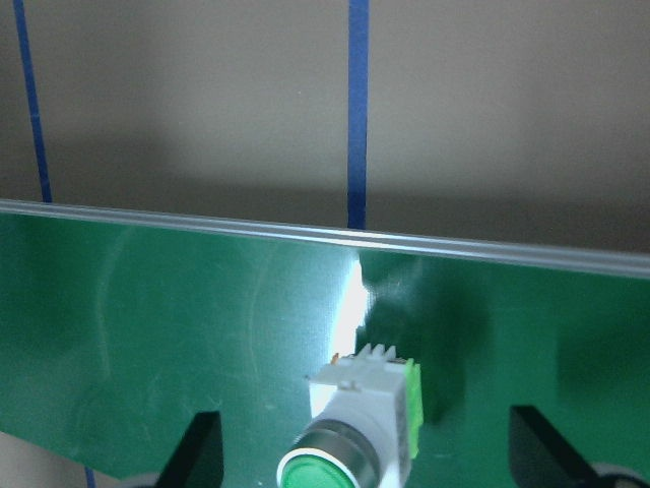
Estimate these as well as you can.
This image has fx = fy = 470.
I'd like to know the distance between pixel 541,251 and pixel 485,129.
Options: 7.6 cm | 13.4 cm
7.6 cm
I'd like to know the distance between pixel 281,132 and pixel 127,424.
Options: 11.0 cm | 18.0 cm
18.0 cm
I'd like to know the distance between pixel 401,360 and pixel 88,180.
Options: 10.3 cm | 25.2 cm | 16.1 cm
25.2 cm
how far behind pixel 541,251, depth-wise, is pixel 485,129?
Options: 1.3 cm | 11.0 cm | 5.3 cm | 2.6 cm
5.3 cm
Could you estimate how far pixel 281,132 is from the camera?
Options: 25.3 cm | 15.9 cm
25.3 cm
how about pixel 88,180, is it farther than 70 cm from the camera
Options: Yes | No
No
